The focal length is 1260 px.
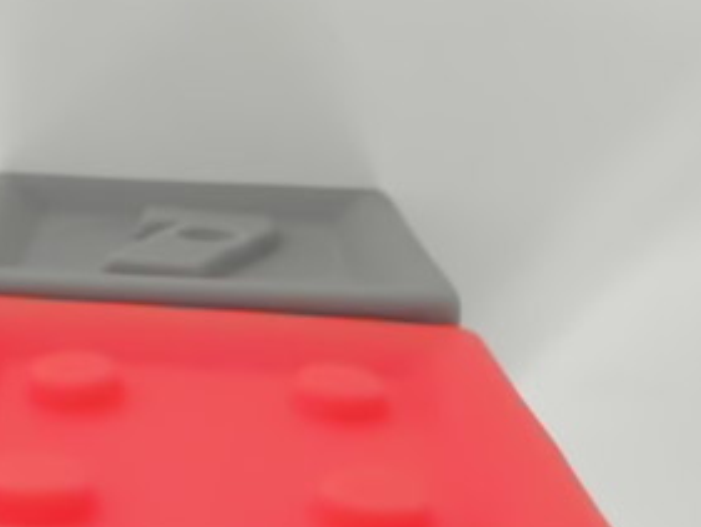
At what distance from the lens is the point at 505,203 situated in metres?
0.179

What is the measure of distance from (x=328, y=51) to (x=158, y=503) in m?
0.099

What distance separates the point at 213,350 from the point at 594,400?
0.289ft

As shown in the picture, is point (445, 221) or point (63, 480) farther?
point (445, 221)

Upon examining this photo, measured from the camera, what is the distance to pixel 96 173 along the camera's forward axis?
0.172 m

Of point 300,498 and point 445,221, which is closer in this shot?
point 300,498

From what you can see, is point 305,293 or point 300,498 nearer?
point 300,498

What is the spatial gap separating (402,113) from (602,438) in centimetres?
5.6

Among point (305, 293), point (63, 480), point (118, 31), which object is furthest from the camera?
point (118, 31)

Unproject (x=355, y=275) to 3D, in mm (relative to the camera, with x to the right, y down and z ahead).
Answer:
(1, 1, 142)

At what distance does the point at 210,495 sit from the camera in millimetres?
86

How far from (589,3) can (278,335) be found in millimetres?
78

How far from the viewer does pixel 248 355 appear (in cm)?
11.4

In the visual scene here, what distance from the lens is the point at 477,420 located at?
10.6cm

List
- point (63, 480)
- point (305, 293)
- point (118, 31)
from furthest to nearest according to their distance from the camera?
point (118, 31) → point (305, 293) → point (63, 480)

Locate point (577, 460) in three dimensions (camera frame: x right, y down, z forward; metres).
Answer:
(0.033, 0.029, 0.190)

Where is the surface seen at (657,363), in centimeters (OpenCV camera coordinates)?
(4.4, 1.4, 18.7)

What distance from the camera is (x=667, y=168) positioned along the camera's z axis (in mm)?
180

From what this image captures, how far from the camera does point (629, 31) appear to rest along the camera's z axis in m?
0.175

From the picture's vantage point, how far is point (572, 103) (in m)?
0.177

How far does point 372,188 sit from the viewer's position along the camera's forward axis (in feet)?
0.580

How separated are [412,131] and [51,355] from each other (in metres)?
0.081

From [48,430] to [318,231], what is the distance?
7.7 centimetres
